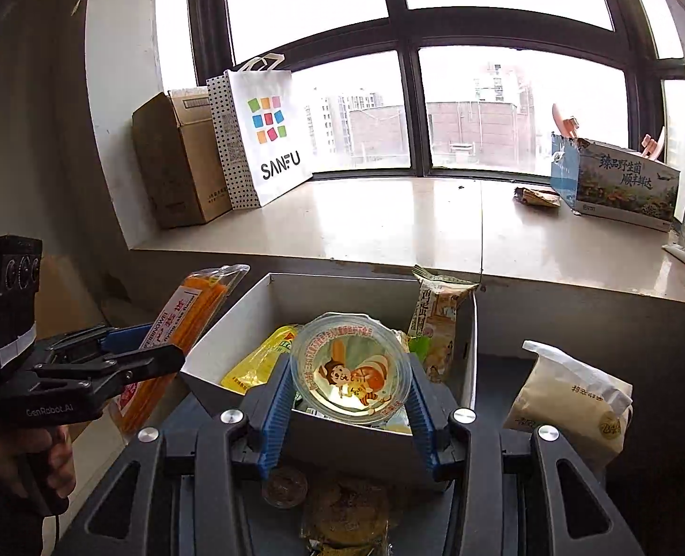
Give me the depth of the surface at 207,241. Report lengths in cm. 58.6 centimeters
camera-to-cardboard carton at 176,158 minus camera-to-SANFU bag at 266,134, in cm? -11.4 centimeters
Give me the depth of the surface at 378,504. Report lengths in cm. 21.0 centimeters
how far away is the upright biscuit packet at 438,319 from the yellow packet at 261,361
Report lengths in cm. 21.6 centimeters
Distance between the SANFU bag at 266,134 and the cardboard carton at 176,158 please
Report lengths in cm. 26.3 centimeters
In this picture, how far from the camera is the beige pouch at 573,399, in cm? 19.1 centimeters
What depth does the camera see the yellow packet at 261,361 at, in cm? 34.1 centimeters
